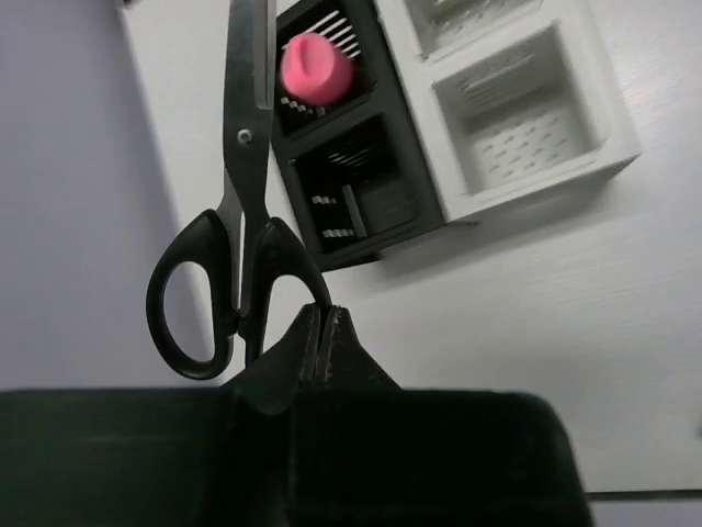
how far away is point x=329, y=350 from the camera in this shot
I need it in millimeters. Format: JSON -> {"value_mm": 102}
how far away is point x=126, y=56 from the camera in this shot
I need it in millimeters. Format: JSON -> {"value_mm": 598}
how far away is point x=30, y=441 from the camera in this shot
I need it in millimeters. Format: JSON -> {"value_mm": 32}
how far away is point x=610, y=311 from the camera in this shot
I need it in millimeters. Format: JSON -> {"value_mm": 349}
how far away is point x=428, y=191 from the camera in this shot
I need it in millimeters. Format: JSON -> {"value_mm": 277}
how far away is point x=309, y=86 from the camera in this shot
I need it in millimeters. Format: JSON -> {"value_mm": 287}
